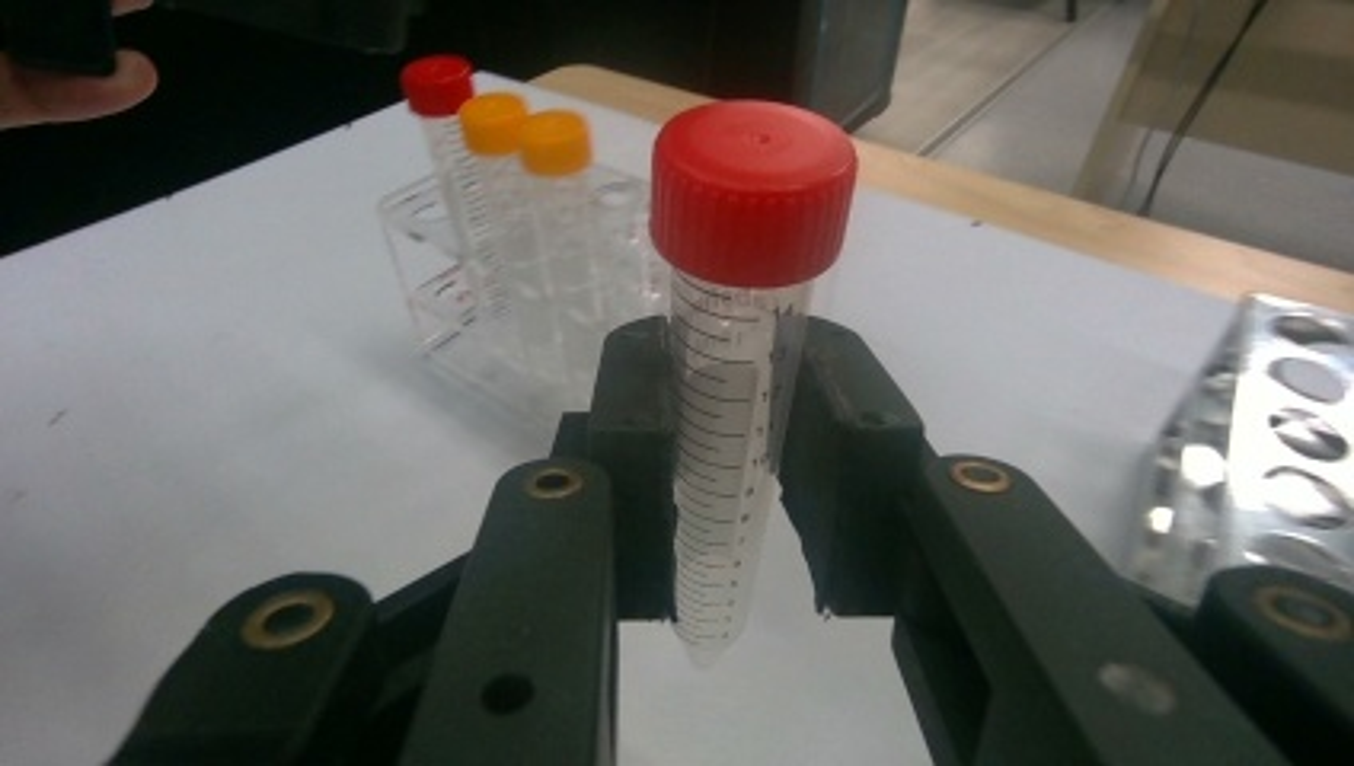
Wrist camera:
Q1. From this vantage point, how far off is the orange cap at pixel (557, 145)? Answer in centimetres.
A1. Estimated at 19.0 centimetres.

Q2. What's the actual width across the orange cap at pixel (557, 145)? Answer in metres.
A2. Roughly 0.018 metres.

